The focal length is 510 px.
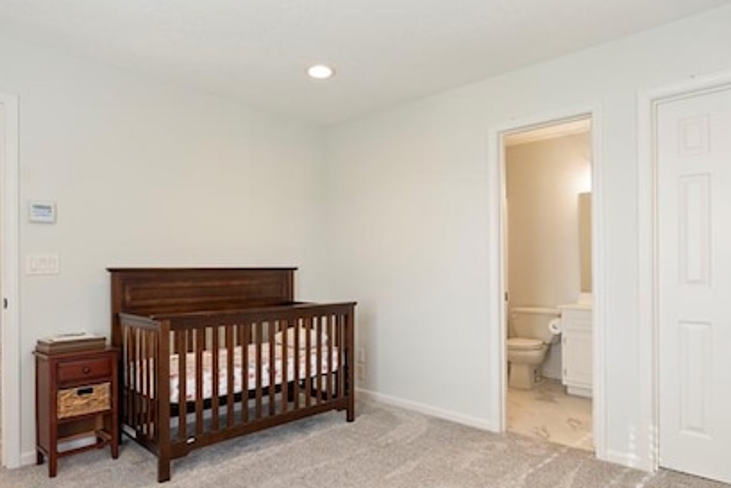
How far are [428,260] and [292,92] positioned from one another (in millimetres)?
1560

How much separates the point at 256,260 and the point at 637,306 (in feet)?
8.67

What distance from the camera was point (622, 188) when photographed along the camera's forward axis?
283 cm

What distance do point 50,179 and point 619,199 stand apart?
3207 millimetres

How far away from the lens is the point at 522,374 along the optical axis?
4558 millimetres

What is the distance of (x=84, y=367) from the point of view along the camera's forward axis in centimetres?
277

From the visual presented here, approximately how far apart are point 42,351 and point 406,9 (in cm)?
260

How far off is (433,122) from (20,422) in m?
3.20

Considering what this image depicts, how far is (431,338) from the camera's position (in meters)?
3.76

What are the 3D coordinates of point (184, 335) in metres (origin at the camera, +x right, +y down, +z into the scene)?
(-0.97, 0.49, 2.73)

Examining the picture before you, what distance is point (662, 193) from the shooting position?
275 centimetres

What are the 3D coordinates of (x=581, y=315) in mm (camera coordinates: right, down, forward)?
(1783, 598, 4230)

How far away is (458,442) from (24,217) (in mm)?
2839

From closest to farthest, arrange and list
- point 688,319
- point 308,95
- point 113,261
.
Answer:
point 688,319, point 113,261, point 308,95

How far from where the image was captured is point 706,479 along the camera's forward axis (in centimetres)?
255

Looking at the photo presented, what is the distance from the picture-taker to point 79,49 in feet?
9.79

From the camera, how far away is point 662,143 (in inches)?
109

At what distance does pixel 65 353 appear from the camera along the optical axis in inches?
106

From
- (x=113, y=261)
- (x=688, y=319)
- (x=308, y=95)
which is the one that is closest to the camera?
(x=688, y=319)

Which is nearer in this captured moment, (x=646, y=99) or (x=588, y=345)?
(x=646, y=99)

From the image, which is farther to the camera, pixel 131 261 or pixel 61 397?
pixel 131 261

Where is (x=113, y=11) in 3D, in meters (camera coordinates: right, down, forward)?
(-1.23, -1.13, 2.54)

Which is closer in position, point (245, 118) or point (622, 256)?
point (622, 256)
